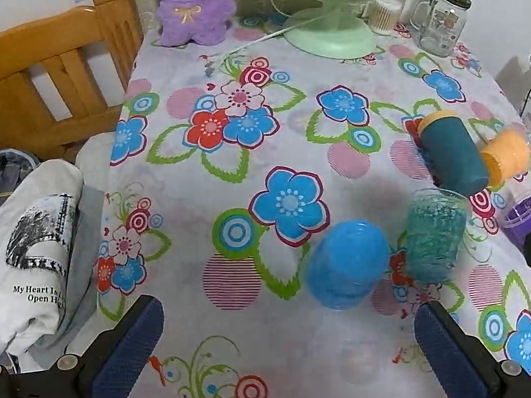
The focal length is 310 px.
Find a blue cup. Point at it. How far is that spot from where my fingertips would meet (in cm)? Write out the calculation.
Where the fingertips would meet: pixel (286, 289), depth ≈ 13.1 cm
Blue cup: pixel (348, 262), depth ≈ 22.5 cm
Forward = object depth - fingertip depth = 22.5 - 13.1 = 9.4 cm
Right of the fingertips ≈ 4.7 cm
Down from the fingertips ≈ 0.5 cm
Distance = √(forward² + right² + down²) = √(9.4² + 4.7² + 0.5²) = 10.5 cm
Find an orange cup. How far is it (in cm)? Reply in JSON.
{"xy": [506, 156], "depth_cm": 32.8}
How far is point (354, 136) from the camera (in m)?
0.385
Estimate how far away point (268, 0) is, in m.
0.506
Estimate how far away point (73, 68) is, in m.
0.481
